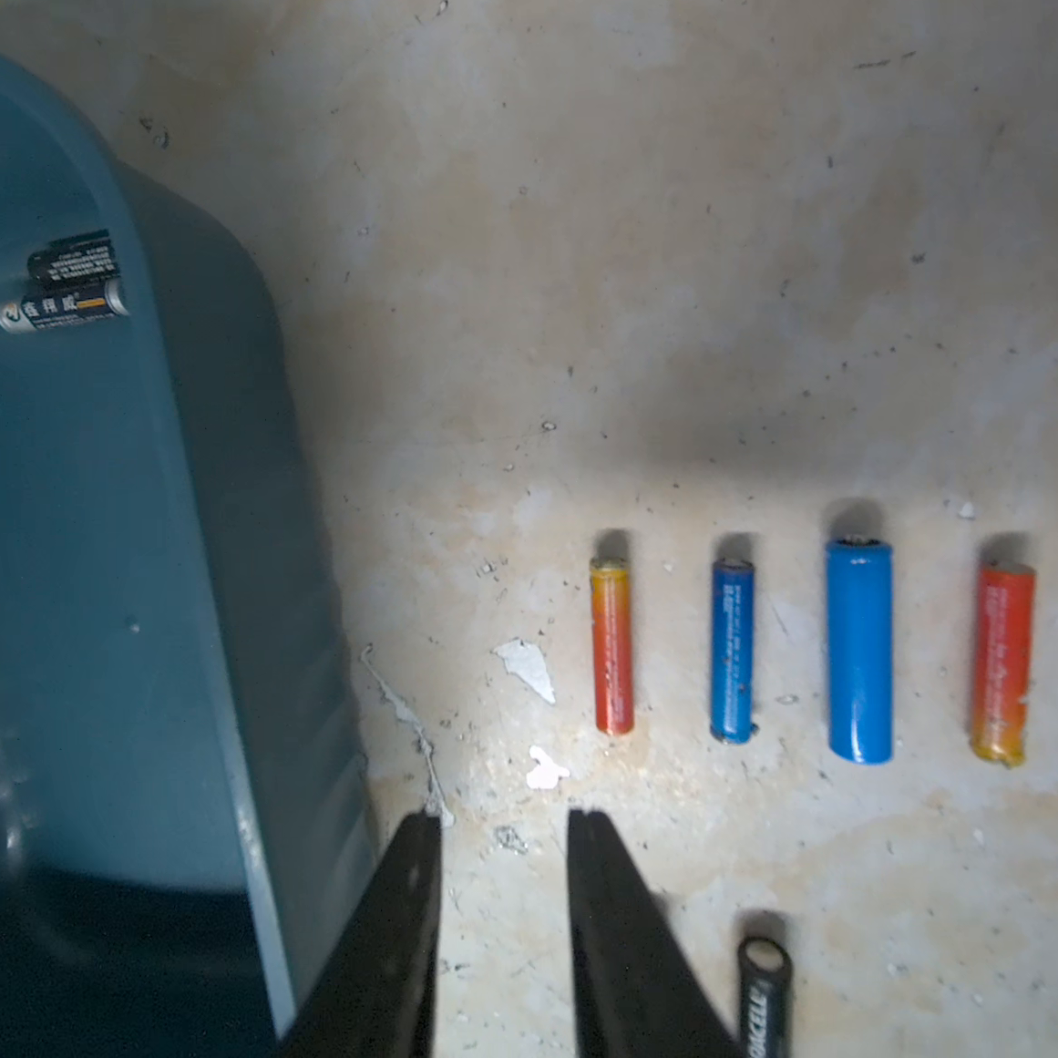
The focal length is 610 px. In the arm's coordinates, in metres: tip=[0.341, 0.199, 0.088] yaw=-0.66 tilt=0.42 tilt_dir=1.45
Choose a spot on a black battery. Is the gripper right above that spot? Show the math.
Black battery: at (764, 997)
Where the gripper would land: (540, 666)
Offset right in the picture ≈ 0.059 m
Offset up in the picture ≈ -0.073 m
Picture right, in the arm's axes = (cos(yaw), sin(yaw)) = (cos(-0.66), sin(-0.66)) = (0.790, -0.613)
Picture up, in the arm's axes = (-sin(yaw), cos(yaw)) = (0.613, 0.790)
Move = offset right × picture right + offset up × picture up = 0.059 × (0.790, -0.613) + (-0.073) × (0.613, 0.790) = (0.002, -0.094) m
Target = tip + move = (0.341, 0.199) + (0.002, -0.094) = (0.343, 0.105) m
Distance to move = √(0.002² + (-0.094)²) = 0.094 m
Lined up (within 0.02 m)? 0.094 ≥ 0.02, so no
